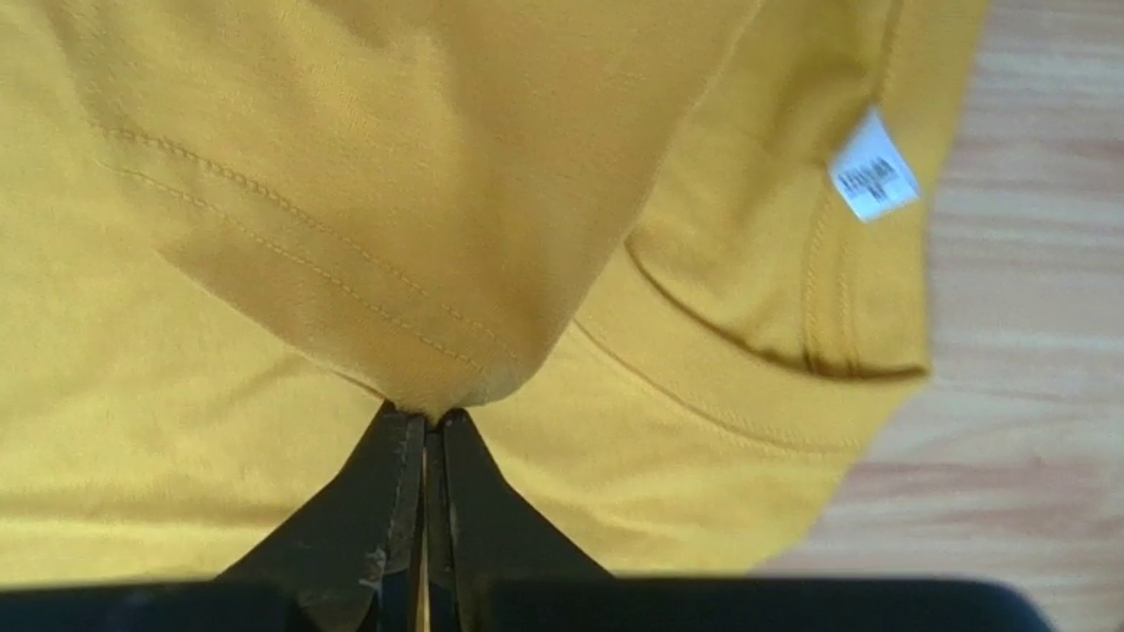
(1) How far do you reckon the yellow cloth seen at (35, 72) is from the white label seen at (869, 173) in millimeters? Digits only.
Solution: 169
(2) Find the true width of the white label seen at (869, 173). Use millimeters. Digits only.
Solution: 14
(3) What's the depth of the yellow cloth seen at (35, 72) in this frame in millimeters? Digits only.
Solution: 191
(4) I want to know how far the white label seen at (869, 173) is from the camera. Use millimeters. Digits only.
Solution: 181
